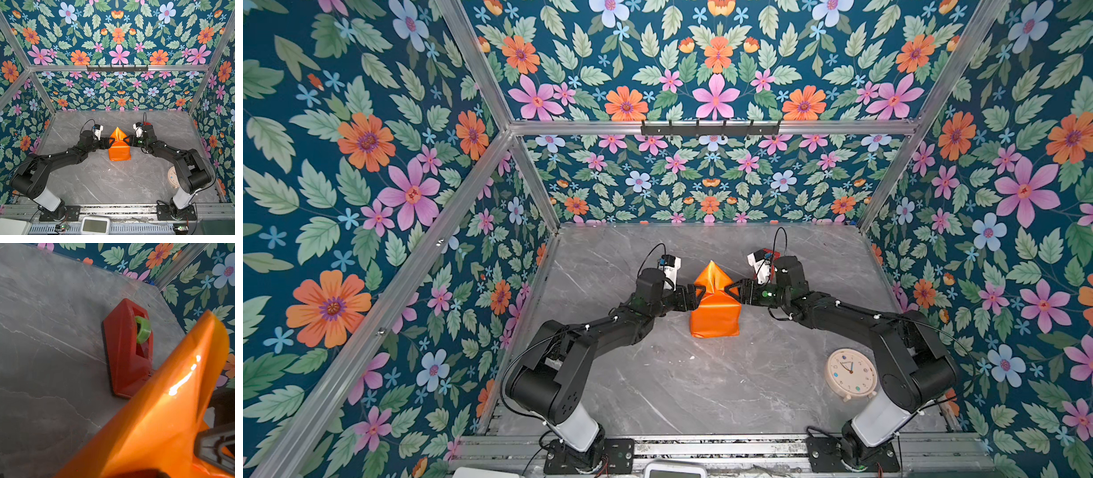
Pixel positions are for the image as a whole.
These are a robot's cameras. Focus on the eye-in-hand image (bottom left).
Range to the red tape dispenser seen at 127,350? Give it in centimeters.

Roughly 30.4 centimeters

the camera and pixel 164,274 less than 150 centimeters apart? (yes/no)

Yes

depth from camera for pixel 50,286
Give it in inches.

Roughly 13.0 inches

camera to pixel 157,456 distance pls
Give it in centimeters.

Roughly 8.3 centimeters

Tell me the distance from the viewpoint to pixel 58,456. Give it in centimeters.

Roughly 19.4 centimeters

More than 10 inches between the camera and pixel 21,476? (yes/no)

No

